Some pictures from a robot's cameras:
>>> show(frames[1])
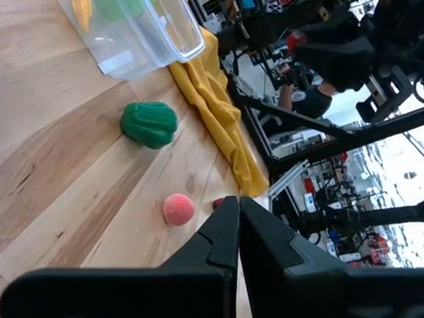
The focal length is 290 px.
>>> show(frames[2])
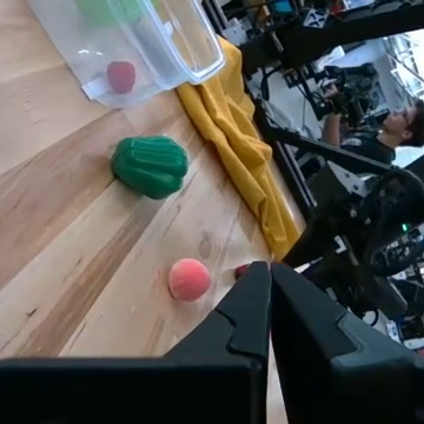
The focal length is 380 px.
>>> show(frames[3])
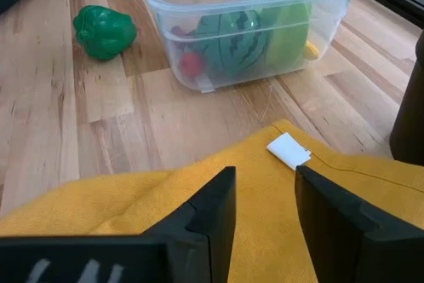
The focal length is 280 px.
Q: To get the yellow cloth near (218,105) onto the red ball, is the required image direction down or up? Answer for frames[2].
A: down
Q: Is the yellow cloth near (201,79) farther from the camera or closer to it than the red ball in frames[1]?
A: farther
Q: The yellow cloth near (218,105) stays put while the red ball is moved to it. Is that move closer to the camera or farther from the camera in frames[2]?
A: farther
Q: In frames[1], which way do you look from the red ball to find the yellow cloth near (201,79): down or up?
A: up
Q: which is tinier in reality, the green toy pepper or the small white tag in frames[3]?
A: the small white tag
